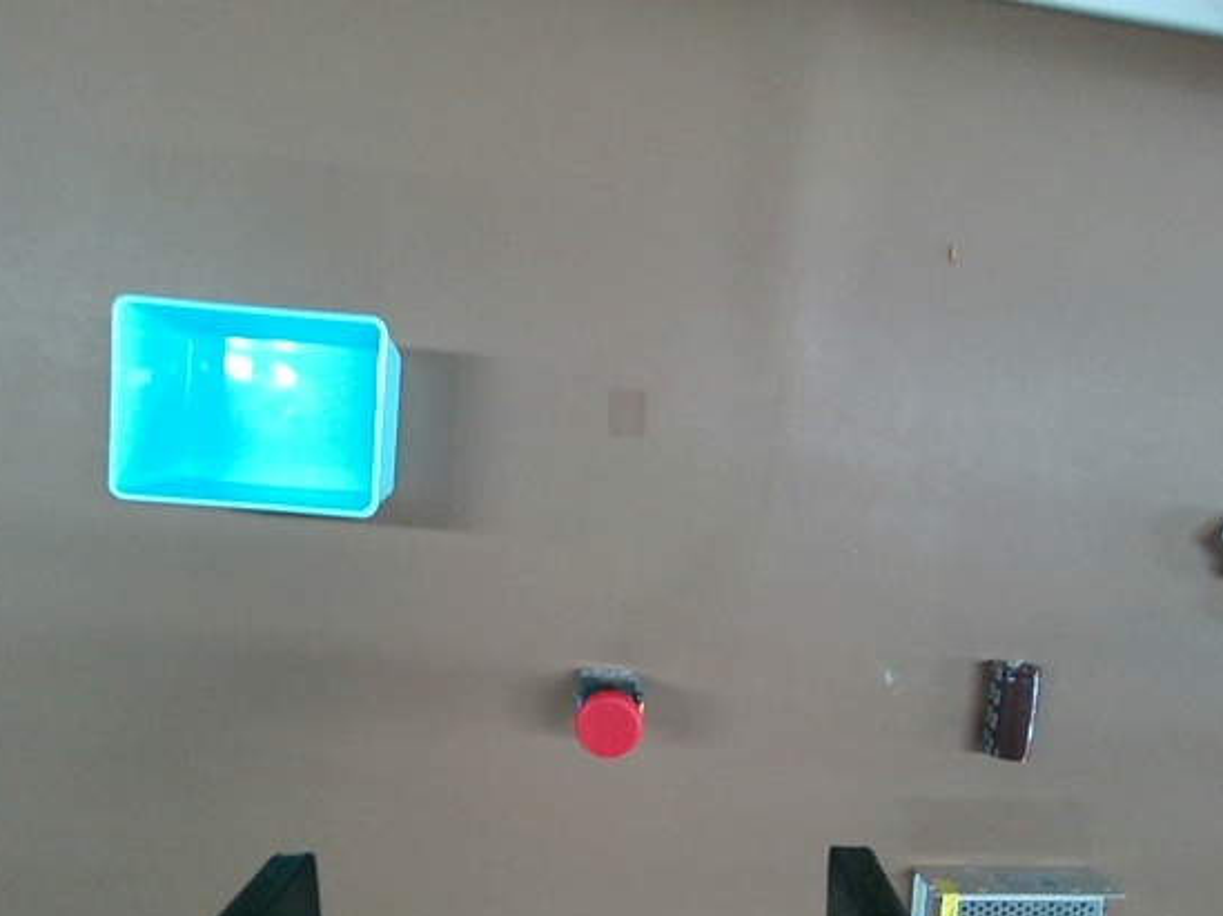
Width across the red cap located at (609, 718), please. Answer: 0.038 m
